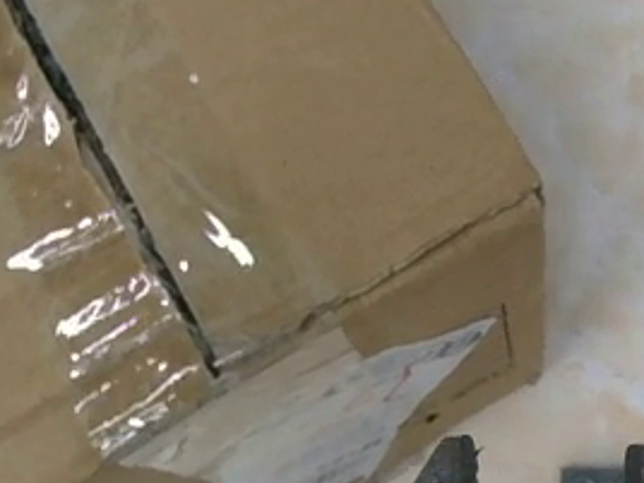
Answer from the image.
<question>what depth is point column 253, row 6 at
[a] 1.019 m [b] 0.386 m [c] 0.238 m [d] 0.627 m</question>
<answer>c</answer>
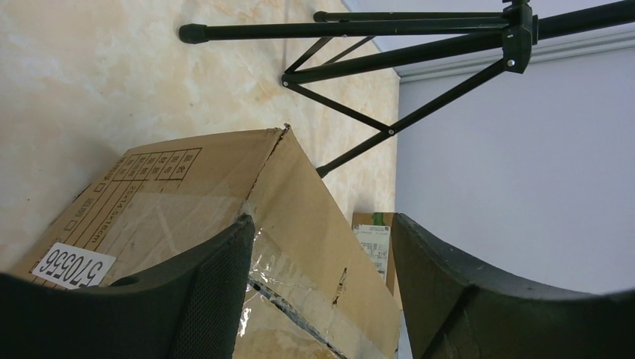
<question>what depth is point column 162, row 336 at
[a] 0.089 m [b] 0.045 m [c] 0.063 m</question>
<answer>c</answer>
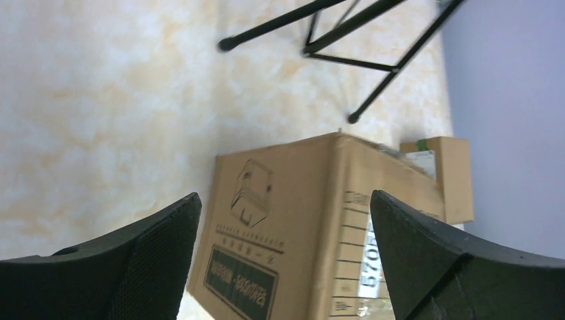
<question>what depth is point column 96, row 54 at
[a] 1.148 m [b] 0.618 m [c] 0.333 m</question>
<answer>c</answer>
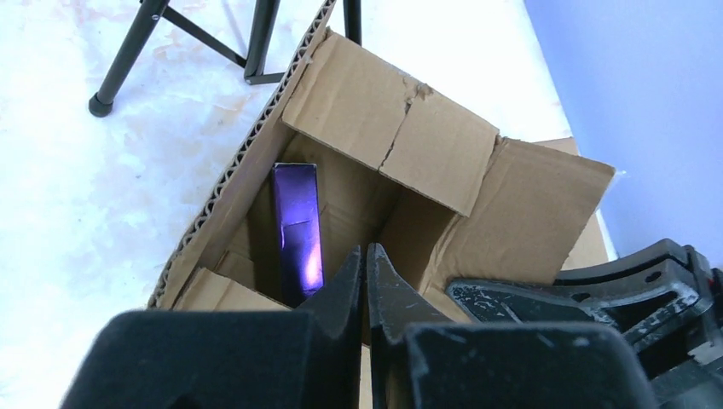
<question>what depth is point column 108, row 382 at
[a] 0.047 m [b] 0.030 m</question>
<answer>b</answer>
